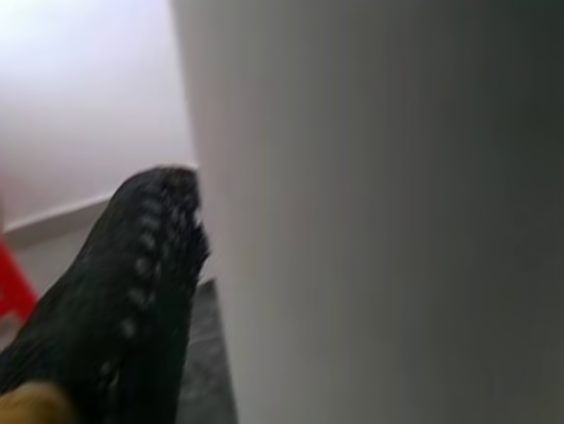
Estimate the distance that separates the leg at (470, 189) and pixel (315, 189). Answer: about 1.3 centimetres
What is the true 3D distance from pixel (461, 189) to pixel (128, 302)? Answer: about 4.2 centimetres
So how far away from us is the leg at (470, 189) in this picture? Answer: about 4.9 centimetres
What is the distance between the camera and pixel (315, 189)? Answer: about 5.4 centimetres
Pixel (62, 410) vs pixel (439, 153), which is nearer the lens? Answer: pixel (439, 153)
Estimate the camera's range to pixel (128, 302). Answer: about 7.2 centimetres
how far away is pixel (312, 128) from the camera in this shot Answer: about 5.2 centimetres
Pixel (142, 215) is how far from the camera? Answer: about 8.0 centimetres
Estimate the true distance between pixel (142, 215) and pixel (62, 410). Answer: about 2.5 centimetres
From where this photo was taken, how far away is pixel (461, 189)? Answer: about 4.9 centimetres
